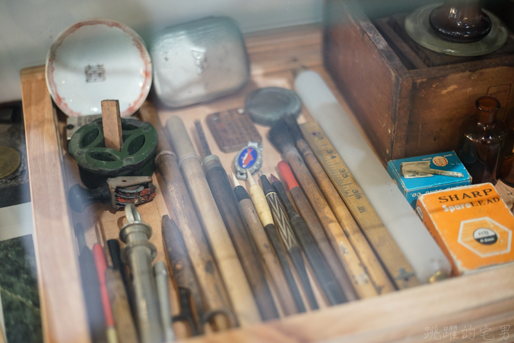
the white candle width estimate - 24 mm
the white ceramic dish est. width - 100 mm
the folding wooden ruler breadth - 17 mm
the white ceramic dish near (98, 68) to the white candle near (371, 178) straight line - 280 mm
